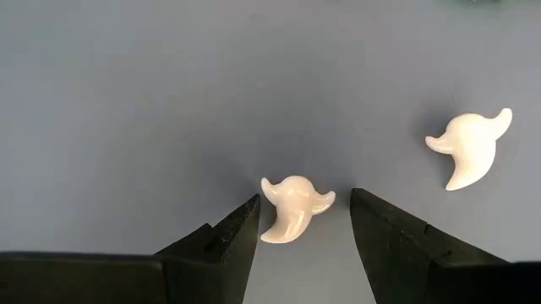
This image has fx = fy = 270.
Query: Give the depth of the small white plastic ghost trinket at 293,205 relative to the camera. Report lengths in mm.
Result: Close to 104 mm.
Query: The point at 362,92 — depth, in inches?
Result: 3.8 in, roughly.
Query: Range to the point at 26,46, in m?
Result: Roughly 0.085 m.
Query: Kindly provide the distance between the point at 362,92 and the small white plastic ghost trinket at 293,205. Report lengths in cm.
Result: About 4.8 cm, straight-line.
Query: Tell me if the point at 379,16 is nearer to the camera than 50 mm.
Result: nope
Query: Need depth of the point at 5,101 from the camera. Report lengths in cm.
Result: That's 9.0 cm.
